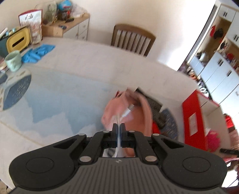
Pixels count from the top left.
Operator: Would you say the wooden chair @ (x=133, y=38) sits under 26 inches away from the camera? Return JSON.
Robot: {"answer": false}
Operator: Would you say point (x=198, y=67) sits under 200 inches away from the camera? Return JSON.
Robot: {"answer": true}
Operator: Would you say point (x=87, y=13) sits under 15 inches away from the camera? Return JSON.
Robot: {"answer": false}
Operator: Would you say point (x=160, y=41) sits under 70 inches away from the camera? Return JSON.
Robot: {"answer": true}
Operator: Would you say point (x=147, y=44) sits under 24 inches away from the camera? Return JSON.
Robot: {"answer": false}
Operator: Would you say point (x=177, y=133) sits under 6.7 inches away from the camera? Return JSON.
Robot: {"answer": false}
